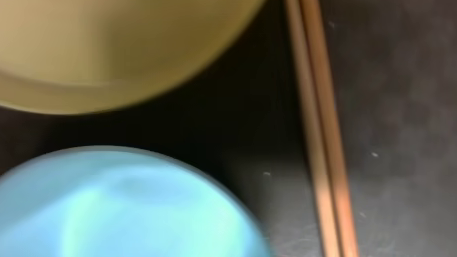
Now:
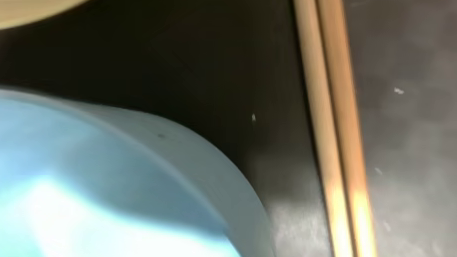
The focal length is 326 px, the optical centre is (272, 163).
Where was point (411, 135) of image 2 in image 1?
[386, 188]
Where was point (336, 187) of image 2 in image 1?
[330, 228]
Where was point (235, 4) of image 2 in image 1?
[254, 92]
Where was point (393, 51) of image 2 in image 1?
[370, 126]
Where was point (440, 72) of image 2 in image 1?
[405, 142]
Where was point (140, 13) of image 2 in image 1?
[183, 97]
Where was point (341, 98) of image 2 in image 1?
[333, 160]
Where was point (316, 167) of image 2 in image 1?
[314, 212]
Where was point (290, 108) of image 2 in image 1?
[294, 167]
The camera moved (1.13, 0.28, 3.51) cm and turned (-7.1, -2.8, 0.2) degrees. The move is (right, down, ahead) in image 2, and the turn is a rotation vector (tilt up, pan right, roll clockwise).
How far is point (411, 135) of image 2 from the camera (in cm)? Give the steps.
In image 1: (386, 188)
Lens distortion: small
With the camera's turn undone = (386, 188) rotated by (7.1, 2.8, -0.2) degrees = (404, 147)
Disparity in y = 147 − 135 = 12 px
Pixels from centre = 147 − 163 = -16 px
Depth = (focal length × move down − pixels from centre × move ahead) ÷ disparity = (326 × 0.28 − (-16) × 3.51) ÷ 12 = (91.28 − (-56.16)) ÷ 12 = 147.44 ÷ 12 = 12.3 cm
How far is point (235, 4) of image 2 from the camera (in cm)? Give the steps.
In image 1: (254, 92)
Lens distortion: small
With the camera's turn undone = (254, 92) rotated by (7.1, 2.8, -0.2) degrees = (269, 48)
Disparity in y = 48 − 4 = 44 px
Pixels from centre = 48 − 163 = -115 px
Depth = (focal length × move down − pixels from centre × move ahead) ÷ disparity = (326 × 0.28 − (-115) × 3.51) ÷ 44 = (91.28 − (-403.65)) ÷ 44 = 494.93 ÷ 44 = 11.2 cm
